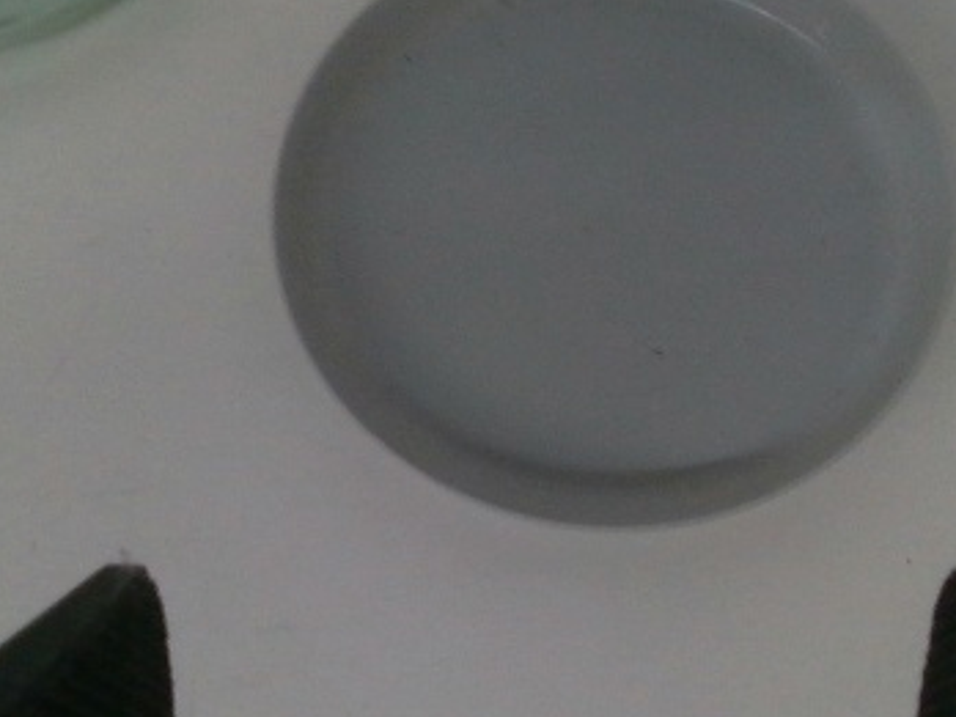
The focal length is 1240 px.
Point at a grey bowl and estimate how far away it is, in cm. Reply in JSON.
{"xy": [616, 185], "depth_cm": 36.8}
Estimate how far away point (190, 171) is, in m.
0.38
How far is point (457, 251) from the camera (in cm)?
36.3
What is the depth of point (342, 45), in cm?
38.7
